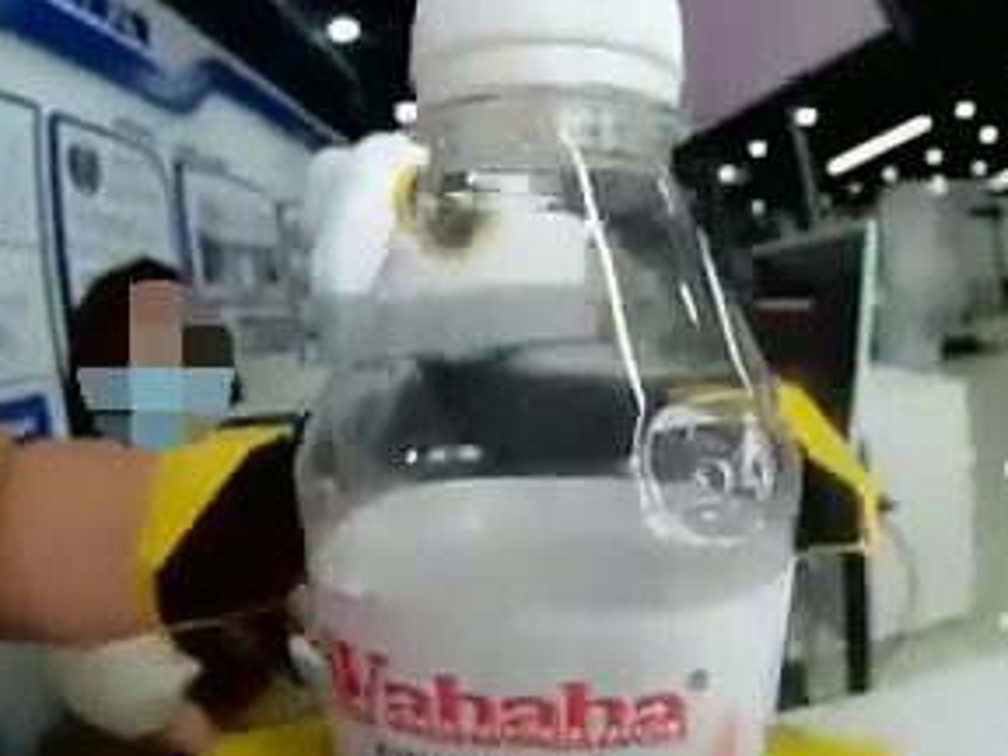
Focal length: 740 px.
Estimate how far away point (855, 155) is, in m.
4.573
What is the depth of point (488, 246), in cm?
6.9
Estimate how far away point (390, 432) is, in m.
0.066
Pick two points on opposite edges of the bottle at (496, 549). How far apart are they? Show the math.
Real span ≈ 4.7 cm
Opposite edges: (308, 570), (791, 518)
Apparent span = √((791 - 308)² + (570 - 518)²) = 486 px
